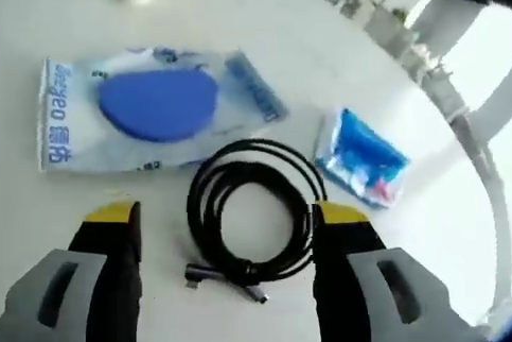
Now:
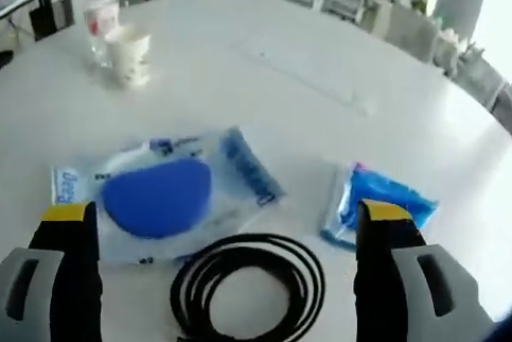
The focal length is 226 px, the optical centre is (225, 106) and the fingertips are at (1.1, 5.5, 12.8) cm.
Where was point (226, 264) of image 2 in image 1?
[234, 177]
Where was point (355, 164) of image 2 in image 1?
[343, 109]
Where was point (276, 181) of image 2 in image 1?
[281, 102]
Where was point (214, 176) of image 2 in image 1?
[220, 90]
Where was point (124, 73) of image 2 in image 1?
out of view
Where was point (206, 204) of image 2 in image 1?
[212, 114]
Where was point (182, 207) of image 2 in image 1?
[187, 114]
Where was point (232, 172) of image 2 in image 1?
[239, 89]
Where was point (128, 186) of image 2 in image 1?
[129, 86]
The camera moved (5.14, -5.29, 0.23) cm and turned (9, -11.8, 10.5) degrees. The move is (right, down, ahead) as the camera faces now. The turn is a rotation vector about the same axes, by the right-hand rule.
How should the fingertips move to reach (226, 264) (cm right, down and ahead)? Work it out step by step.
Same point in image 1: (234, 177)
Lens distortion: significant, but it mostly cancels in the depth
With the camera's turn undone = (234, 177) rotated by (-9, 11.8, -10.5) degrees = (302, 214)
Parallax in x = 302 - 226 = 76 px
Pixels from centre = 302 - 225 = 77 px
Depth = (focal length · move right - pixels from centre · move ahead) / parallax = (226 · 5.14 - 77 · 0.23) / 76 = (1161.64 - 17.71) / 76 = 1143.93 / 76 = 15.1 cm
Right of the camera ≈ 0.1 cm
Down from the camera ≈ 12.9 cm
From the fingertips = (right, down, depth) - fingertips = (0.1, 12.9, 15.1) - (1.1, 5.5, 12.8) = (-1.0, 7.4, 2.3) cm
Between the fingers? no
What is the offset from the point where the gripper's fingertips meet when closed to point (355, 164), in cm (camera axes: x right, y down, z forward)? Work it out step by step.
Same point in image 1: (343, 109)
Lens distortion: too large to triangulate
Estimated depth ≈ 24.5 cm
Right of the camera ≈ 16.4 cm
Down from the camera ≈ 7.3 cm
From the fingertips = (right, down, depth) - fingertips = (16.4, 7.3, 24.5) - (1.1, 5.5, 12.8) = (15.3, 1.8, 11.7) cm
Between the fingers? no
